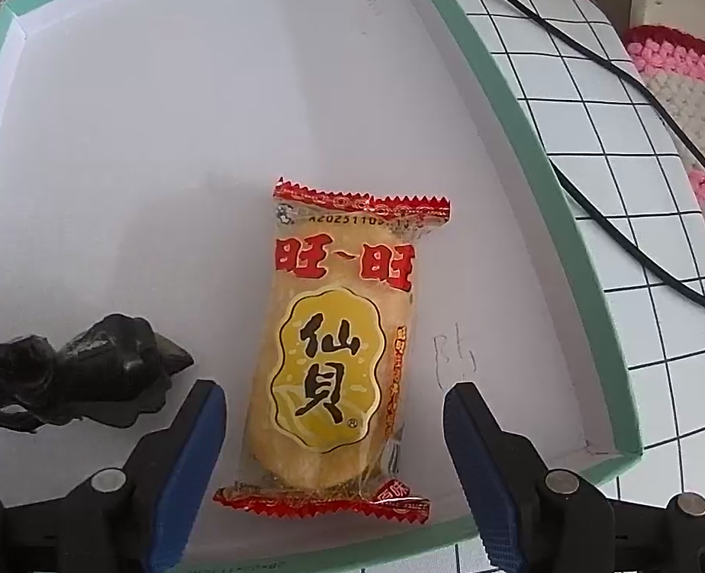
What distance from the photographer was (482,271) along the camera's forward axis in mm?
154

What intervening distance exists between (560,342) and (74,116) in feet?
0.741

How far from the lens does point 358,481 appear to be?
0.363 ft

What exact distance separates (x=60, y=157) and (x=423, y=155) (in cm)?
15.7

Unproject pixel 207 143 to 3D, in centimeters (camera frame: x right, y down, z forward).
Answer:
(-5.7, -5.6, 17.3)

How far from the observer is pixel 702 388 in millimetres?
139

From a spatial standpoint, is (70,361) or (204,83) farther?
(204,83)

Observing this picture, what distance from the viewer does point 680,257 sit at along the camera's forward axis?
0.513ft

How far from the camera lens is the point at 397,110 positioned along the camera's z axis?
176mm

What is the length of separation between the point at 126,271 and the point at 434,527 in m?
0.133

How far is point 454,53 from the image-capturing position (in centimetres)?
17.4

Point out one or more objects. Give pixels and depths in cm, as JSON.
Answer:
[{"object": "black figurine", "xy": [56, 378], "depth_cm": 11.2}]

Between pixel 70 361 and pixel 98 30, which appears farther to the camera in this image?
pixel 98 30

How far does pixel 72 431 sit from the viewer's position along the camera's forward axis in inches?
5.40

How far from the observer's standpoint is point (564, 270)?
5.35 inches

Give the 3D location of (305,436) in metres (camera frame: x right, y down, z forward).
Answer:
(-0.011, 0.037, 0.112)

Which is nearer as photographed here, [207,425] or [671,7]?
[207,425]
